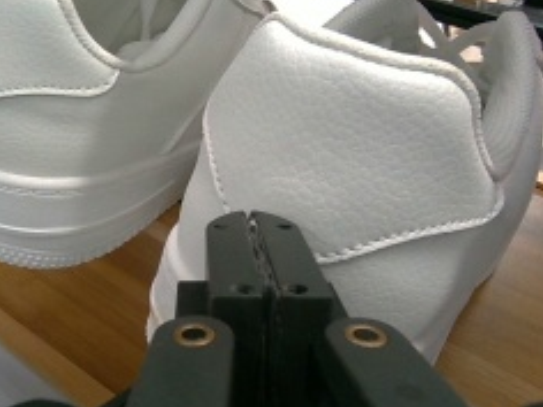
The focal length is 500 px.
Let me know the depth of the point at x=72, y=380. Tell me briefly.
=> That's 34 centimetres.
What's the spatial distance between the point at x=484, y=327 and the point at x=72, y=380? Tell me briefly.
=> Roughly 27 centimetres.
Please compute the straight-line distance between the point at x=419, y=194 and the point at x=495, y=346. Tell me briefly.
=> It's about 14 centimetres.
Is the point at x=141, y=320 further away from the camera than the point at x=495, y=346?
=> Yes
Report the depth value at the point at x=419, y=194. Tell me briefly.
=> The camera is 10 centimetres from the point at x=419, y=194.
